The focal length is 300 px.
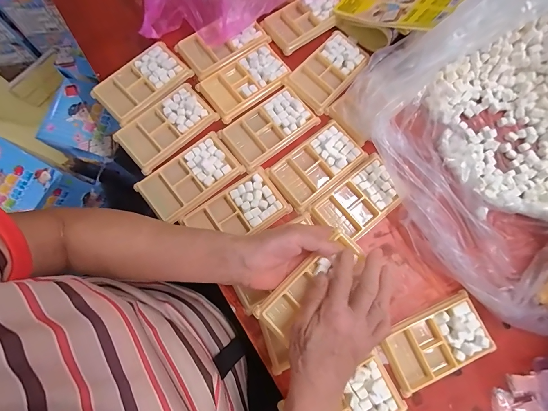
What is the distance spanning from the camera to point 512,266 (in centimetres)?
40.9

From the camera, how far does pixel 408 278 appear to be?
0.408 m

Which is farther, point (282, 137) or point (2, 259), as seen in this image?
point (282, 137)

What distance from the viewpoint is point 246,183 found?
41.9cm

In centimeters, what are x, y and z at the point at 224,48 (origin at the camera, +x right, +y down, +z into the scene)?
(-8.2, -25.8, 48.7)

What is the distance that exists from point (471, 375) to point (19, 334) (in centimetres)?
47.3

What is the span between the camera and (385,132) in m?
0.407

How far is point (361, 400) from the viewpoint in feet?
1.181

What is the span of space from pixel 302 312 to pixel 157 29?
488mm

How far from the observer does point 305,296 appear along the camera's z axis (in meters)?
0.325

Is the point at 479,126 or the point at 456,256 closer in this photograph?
the point at 456,256

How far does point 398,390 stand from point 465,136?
370mm

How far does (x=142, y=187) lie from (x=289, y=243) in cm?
24.4

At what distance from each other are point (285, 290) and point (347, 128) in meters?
0.256

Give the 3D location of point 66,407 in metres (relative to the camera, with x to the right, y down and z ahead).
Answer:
(-0.125, 0.122, 0.180)

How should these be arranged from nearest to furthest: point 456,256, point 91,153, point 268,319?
point 268,319
point 456,256
point 91,153

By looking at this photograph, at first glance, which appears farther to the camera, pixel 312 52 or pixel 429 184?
pixel 312 52

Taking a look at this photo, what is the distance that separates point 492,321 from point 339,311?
26.3 centimetres

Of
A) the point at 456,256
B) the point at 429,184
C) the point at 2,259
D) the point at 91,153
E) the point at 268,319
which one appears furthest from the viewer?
the point at 91,153

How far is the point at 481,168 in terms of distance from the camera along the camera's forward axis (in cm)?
44.0

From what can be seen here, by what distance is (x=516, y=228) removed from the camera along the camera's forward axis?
1.379ft

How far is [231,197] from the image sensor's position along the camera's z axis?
417 mm

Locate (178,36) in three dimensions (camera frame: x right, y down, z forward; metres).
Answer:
(-0.158, -0.278, 0.488)
